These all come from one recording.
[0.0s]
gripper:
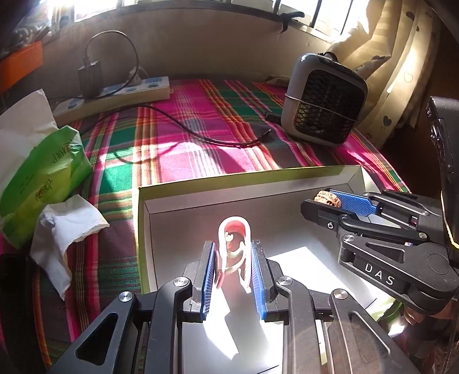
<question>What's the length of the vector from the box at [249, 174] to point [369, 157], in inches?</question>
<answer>about 12.1 inches</answer>
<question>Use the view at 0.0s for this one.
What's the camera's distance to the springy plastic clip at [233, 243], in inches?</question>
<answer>about 4.7 inches</answer>
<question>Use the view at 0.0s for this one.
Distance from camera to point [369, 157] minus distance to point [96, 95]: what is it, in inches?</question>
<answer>about 2.0 inches</answer>
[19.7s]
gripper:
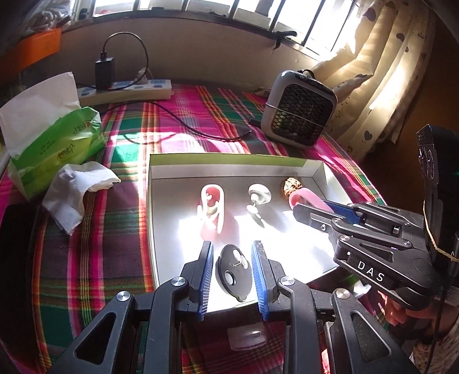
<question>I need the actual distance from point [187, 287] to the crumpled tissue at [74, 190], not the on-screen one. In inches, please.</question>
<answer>about 5.8 inches</answer>
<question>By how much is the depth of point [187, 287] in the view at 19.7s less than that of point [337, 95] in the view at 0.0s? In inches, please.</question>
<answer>4.8 inches</answer>
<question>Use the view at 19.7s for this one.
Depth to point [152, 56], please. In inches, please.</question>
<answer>about 15.0 inches</answer>
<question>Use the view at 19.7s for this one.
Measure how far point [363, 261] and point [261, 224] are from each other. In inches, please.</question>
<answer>about 4.6 inches</answer>
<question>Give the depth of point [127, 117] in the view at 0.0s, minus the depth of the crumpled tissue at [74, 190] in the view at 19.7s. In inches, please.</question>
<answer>4.4 inches</answer>
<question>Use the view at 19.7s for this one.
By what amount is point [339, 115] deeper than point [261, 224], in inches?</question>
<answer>about 18.4 inches</answer>
